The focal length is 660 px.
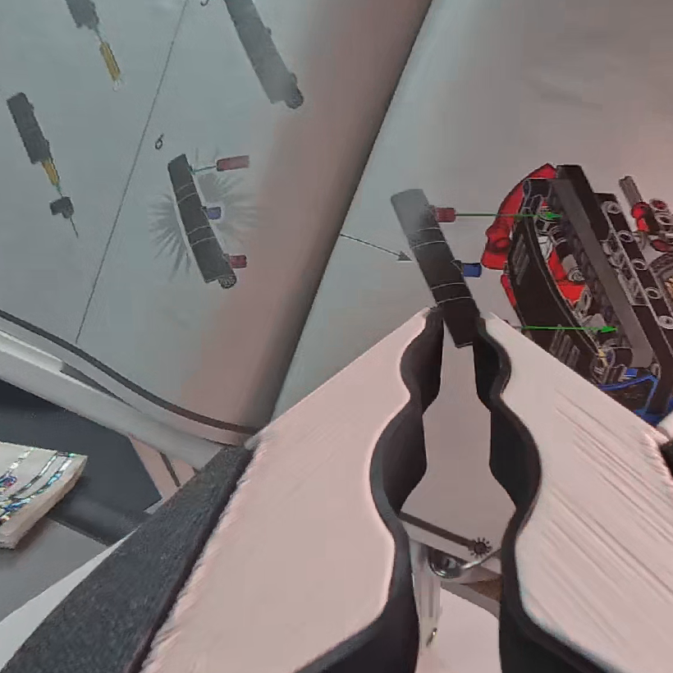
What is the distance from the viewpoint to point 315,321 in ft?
0.67

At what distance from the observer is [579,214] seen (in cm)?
17.2

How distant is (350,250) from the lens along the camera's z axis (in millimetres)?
199

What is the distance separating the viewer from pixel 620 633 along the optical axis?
6.3 centimetres

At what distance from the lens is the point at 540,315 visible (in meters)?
0.17

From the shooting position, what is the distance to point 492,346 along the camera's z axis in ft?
0.39

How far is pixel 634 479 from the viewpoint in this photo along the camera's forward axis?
8.2 centimetres

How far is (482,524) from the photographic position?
0.17 m

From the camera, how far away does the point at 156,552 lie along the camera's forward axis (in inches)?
3.25
